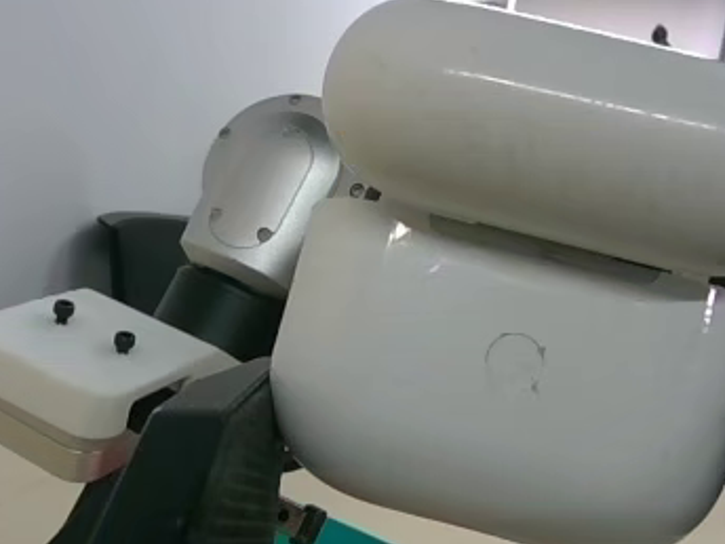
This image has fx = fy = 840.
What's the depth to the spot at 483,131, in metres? 0.079
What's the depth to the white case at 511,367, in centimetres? 8.5
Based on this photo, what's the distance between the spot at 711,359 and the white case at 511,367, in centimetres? 2.1
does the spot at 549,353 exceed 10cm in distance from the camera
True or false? false
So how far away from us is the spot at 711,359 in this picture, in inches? 3.2
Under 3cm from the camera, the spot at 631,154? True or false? false
